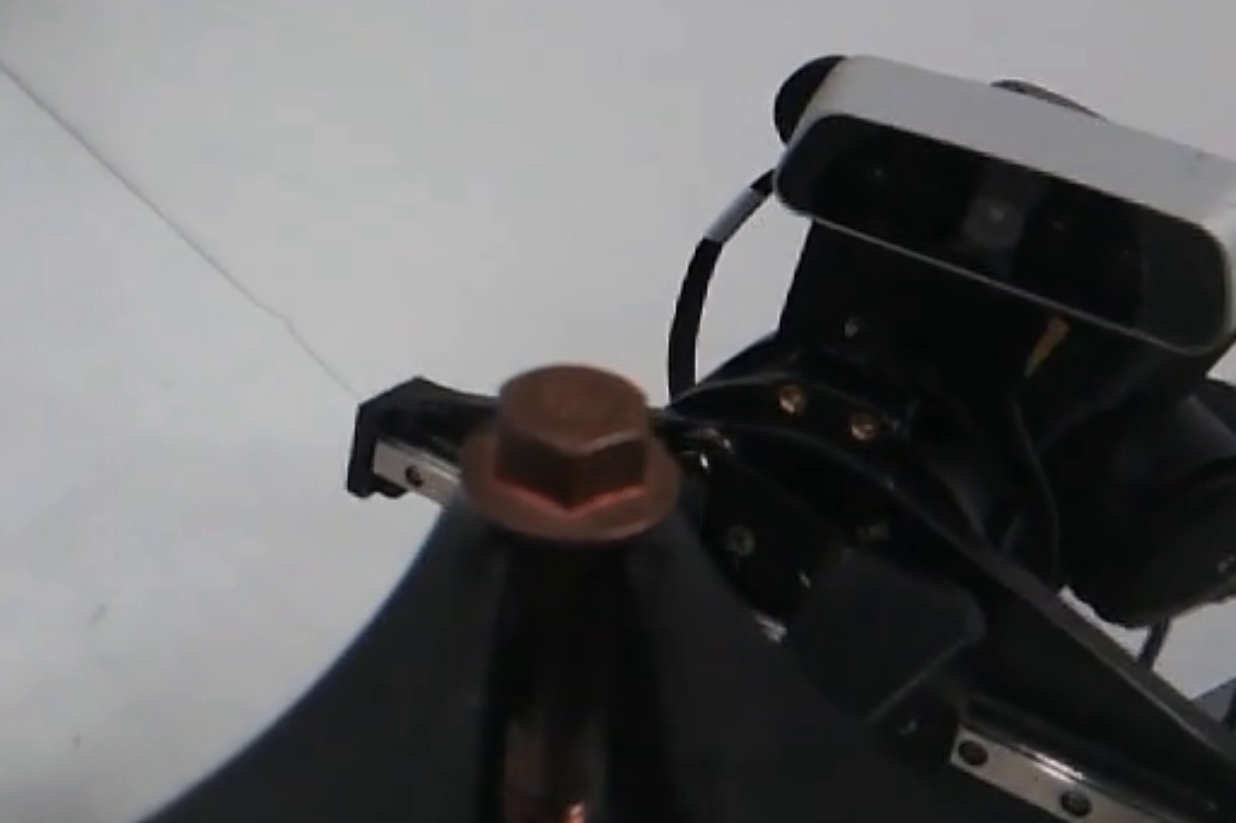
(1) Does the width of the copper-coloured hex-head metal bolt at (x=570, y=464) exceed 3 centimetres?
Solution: No.
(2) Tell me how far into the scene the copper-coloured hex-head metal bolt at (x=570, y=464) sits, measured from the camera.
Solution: 9.9 centimetres.
